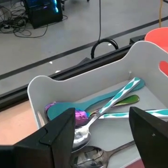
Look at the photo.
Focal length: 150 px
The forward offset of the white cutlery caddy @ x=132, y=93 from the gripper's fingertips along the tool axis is 151 millimeters.
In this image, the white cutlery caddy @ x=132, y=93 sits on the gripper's right.
